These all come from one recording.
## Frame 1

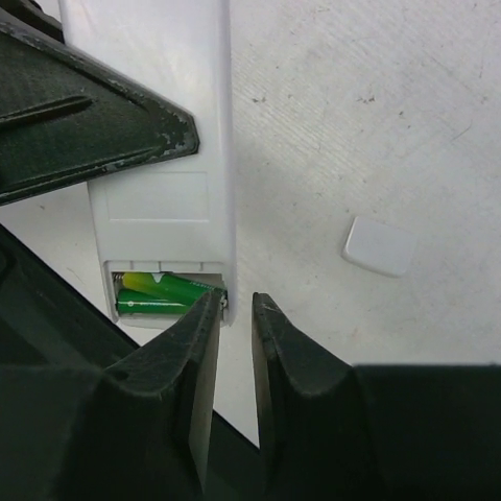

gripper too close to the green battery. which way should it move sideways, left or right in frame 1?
Right

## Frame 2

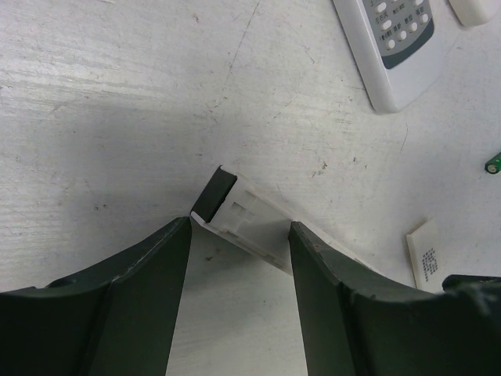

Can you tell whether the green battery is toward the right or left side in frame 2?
Right

